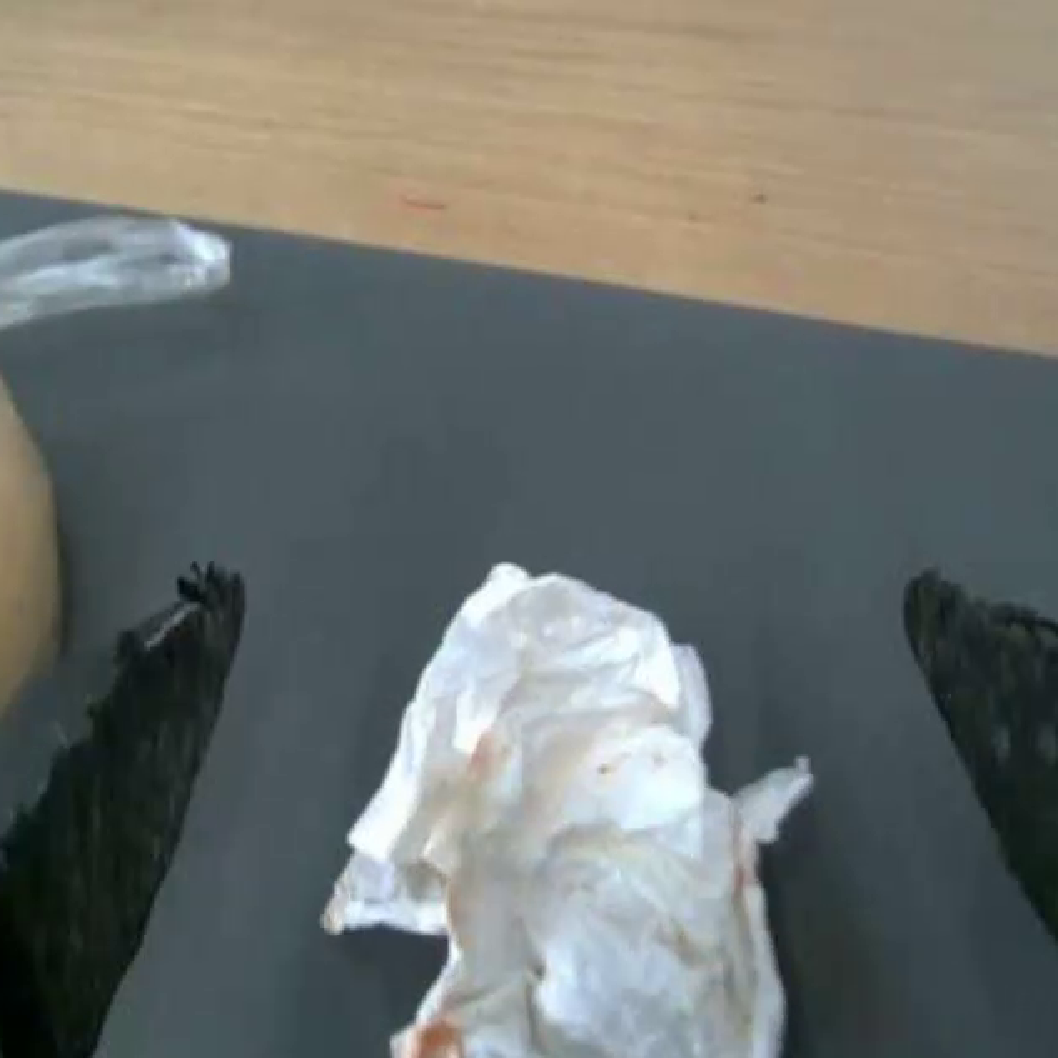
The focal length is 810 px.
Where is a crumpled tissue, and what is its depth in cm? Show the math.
Position in the image: (578, 850)
Edges: (351, 831), (759, 878)
Size in the image = √((759 − 351)² + (878 − 831)²) = 411 px
Real size ≈ 5.9 cm
Distance = focal length × real size / size in the image = 810 × 5.9 / 411 = 11.6 cm
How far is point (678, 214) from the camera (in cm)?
24.3
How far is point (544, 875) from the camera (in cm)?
11.1
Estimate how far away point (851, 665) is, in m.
0.159
